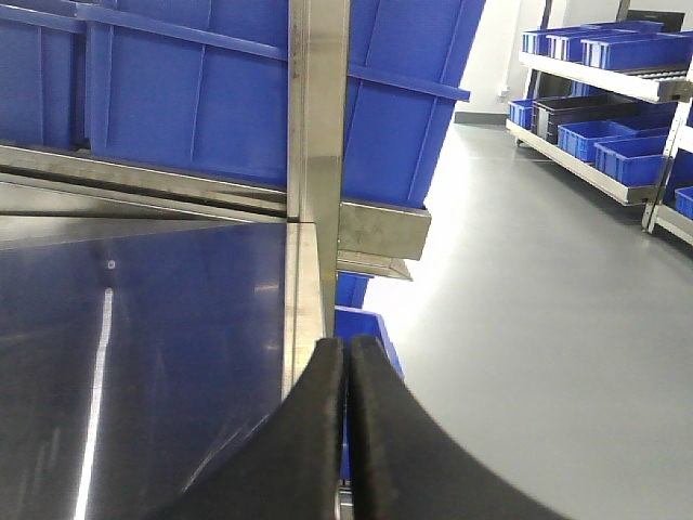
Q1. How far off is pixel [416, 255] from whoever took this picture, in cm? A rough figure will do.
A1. Roughly 74 cm

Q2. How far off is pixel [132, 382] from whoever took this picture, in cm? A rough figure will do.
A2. Roughly 36 cm

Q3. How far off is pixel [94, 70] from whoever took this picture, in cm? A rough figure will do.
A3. Roughly 63 cm

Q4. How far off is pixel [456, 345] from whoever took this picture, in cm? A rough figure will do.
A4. Roughly 181 cm

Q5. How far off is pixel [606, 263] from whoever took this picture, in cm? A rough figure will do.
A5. Roughly 247 cm

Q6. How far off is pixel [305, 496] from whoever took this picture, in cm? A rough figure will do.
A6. Roughly 6 cm

